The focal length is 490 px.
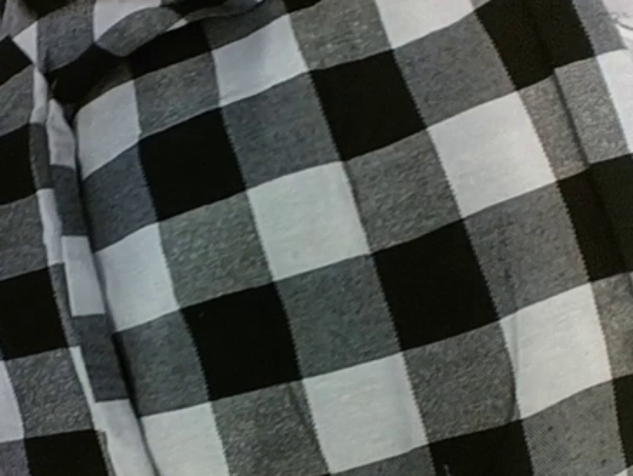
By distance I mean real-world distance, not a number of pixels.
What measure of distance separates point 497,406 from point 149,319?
14.3 cm

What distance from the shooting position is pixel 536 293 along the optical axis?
0.558 feet

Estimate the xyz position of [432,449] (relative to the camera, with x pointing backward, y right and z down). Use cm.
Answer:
(-17.0, 4.5, 7.8)

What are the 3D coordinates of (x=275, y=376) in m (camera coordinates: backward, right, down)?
(-0.184, -0.015, 0.053)

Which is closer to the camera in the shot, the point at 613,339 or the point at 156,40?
the point at 613,339

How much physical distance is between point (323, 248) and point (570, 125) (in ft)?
0.356

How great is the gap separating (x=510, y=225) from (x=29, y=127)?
216mm

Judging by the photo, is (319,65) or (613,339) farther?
(319,65)

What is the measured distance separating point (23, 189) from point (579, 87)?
0.239 meters

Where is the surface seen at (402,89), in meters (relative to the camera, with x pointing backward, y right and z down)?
(-0.198, 0.036, -0.062)

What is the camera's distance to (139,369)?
0.192 m

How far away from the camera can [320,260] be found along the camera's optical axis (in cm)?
18.9

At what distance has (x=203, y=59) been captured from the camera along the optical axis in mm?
218

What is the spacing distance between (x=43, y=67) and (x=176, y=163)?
0.093 meters

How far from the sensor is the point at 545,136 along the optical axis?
0.176m

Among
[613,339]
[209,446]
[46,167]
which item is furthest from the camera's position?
[46,167]

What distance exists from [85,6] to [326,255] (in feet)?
0.577

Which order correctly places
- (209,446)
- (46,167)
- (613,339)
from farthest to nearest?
(46,167), (209,446), (613,339)

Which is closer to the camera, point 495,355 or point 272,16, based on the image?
point 495,355

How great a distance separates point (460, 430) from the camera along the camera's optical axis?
16.9 centimetres

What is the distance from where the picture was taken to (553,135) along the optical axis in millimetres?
175

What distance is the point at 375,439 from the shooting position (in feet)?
0.571

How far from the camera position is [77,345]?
0.187 meters
